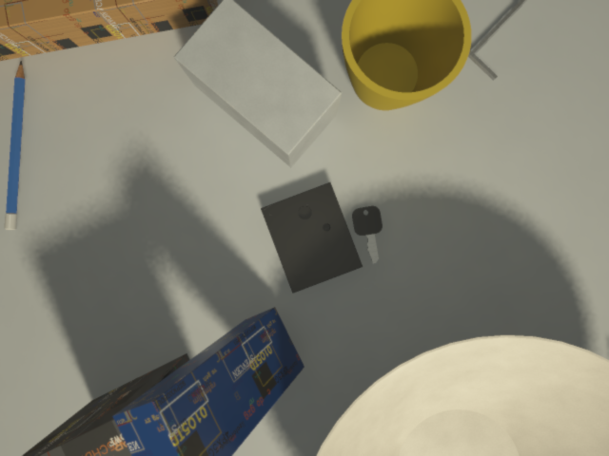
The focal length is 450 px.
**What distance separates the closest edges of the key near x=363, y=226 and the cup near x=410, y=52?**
7.3 cm

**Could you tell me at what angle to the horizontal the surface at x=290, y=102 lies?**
0 degrees

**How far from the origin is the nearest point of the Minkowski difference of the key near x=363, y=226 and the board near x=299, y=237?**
0.5 cm

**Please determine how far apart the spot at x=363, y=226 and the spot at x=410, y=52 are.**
13.9 cm

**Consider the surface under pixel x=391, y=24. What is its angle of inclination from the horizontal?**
78 degrees

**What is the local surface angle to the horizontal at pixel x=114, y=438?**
0 degrees

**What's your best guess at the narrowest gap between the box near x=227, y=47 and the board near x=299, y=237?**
2.2 cm

